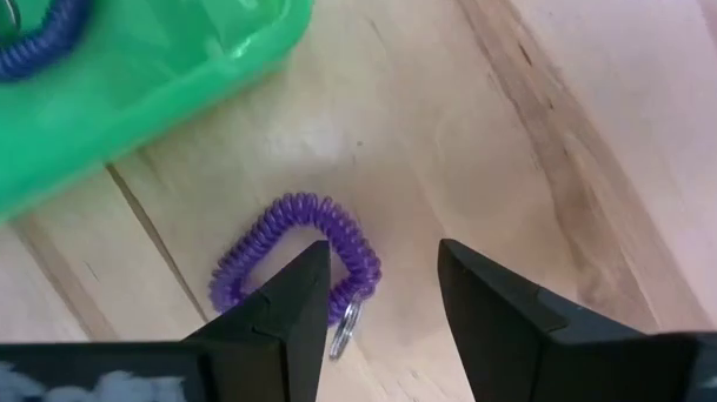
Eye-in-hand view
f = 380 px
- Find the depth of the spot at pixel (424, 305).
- Roughly 0.125 metres.
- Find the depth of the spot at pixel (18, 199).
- Roughly 0.107 metres.
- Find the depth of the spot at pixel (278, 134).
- Roughly 0.118 metres.
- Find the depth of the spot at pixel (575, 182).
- Roughly 0.114 metres.
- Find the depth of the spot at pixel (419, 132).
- Roughly 0.115 metres.
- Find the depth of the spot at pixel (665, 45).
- Roughly 0.105 metres.
